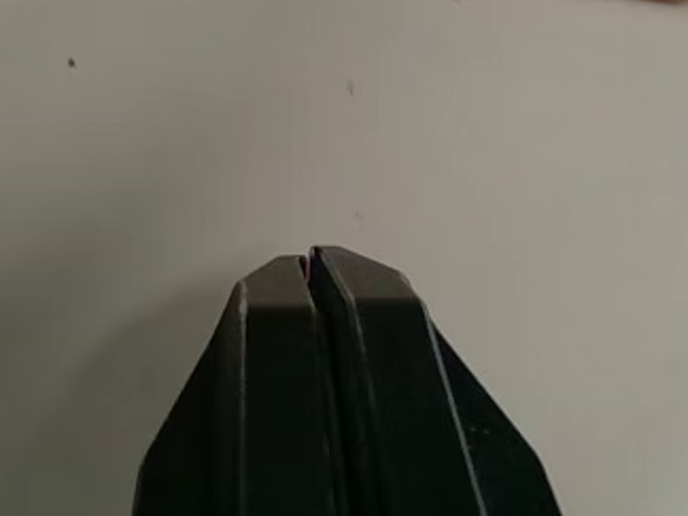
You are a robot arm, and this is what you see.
Operator: Given 0.085 metres, is the spot at pixel [198, 153] nearer the camera than that? Answer yes or no.
Robot: No
Operator: From the camera, how far is the spot at pixel [77, 41]? Tell me briefly.
Robot: Maybe 0.122 metres.
Operator: Estimate the distance between the camera and the spot at pixel [364, 105]. Answer in a sentence.
Robot: That's 0.131 metres.
Operator: Is the spot at pixel [262, 336] nearer the camera than the spot at pixel [3, 175] is? Answer yes or no.
Robot: Yes
Operator: The spot at pixel [270, 162] — depth? Answer in a sentence.
Robot: It's roughly 0.123 metres from the lens.
Operator: how far away is the spot at pixel [383, 436] from the camera in this shot
Tell me briefly.
Robot: Somewhere near 0.063 metres.
